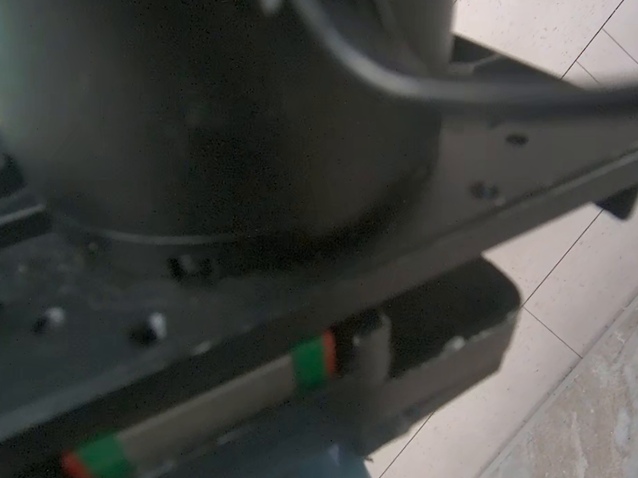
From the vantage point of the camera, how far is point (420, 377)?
0.064 meters

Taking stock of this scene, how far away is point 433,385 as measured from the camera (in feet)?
0.219

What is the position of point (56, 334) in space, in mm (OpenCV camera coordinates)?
(-28, 9, 47)

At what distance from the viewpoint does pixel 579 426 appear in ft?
1.418

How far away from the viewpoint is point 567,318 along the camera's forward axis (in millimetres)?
516

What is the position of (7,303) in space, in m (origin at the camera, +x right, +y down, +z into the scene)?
(-0.036, 0.007, 0.052)

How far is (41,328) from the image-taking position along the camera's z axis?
0.049m

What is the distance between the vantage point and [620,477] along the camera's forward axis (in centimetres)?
36.4

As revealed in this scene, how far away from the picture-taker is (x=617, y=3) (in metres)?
0.487

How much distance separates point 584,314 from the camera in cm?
51.6

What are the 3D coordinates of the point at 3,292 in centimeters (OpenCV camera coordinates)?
(-3.7, 0.6, 5.4)

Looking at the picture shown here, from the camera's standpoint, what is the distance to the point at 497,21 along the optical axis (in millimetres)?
487
